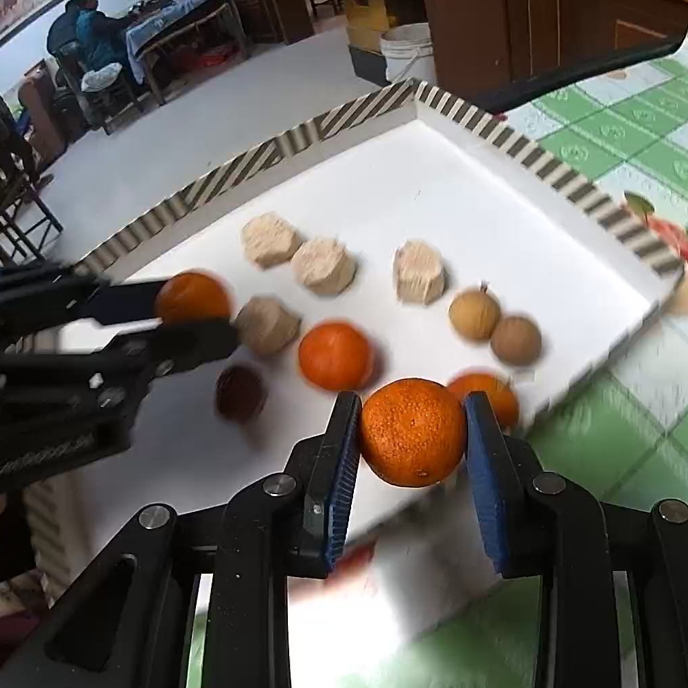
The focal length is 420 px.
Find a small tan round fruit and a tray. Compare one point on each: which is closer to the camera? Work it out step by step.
Small tan round fruit: pixel (474, 310), depth ≈ 17.7 cm
Tray: pixel (402, 163), depth ≈ 27.1 cm
Depths: 17.7 < 27.1
Closer: small tan round fruit
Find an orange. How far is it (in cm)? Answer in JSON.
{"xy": [414, 421], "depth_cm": 10.8}
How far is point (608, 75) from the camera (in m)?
0.34
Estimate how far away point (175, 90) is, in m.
2.94
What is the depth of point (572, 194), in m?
0.20
